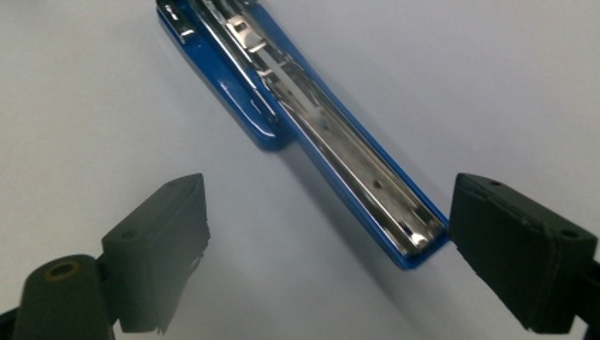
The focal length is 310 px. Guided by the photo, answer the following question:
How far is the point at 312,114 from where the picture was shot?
135 mm

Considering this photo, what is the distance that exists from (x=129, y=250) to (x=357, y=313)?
4.13 inches

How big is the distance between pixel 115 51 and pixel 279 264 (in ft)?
0.555

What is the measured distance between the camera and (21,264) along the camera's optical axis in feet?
0.483

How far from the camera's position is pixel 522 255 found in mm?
68

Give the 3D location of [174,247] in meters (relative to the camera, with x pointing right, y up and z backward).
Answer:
(-0.030, -0.019, -0.075)

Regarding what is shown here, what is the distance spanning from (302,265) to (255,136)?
0.226 ft

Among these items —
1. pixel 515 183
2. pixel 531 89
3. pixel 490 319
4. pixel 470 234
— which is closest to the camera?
pixel 470 234

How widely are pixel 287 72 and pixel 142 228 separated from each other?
0.102 metres

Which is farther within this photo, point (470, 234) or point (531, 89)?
point (531, 89)

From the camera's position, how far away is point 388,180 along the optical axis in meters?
0.118

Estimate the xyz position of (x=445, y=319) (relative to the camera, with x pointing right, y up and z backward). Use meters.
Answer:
(0.063, -0.065, -0.133)

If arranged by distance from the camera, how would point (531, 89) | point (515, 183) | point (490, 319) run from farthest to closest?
point (531, 89) > point (515, 183) > point (490, 319)

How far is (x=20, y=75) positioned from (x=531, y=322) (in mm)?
271

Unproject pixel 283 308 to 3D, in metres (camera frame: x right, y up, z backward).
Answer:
(-0.007, -0.062, -0.137)

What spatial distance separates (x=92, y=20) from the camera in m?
0.206

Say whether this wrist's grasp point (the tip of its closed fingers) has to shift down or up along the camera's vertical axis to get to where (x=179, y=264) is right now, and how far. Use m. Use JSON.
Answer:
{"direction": "down", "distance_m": 0.017}

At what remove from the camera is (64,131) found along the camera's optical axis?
174 millimetres

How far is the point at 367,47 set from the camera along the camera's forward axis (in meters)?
0.190

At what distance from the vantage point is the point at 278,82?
0.471ft

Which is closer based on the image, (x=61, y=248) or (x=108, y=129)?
(x=61, y=248)

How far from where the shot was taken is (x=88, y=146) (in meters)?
0.170

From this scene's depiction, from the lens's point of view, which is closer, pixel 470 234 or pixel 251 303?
pixel 470 234

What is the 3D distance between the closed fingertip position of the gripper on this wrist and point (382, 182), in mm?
24

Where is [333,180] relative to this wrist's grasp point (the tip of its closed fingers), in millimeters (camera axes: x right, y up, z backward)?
(5, 2, -16)

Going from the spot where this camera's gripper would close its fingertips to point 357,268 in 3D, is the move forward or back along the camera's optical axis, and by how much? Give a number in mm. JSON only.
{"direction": "forward", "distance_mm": 30}

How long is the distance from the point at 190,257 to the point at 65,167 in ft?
0.424
